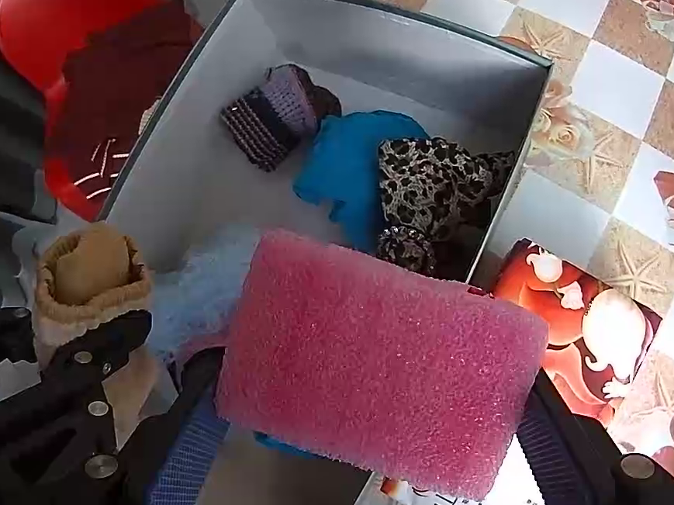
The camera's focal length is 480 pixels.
Query: How wide is the pink foam sponge located at (359, 360) where the fingers would close on it? [m] Just the number.
Result: 0.046
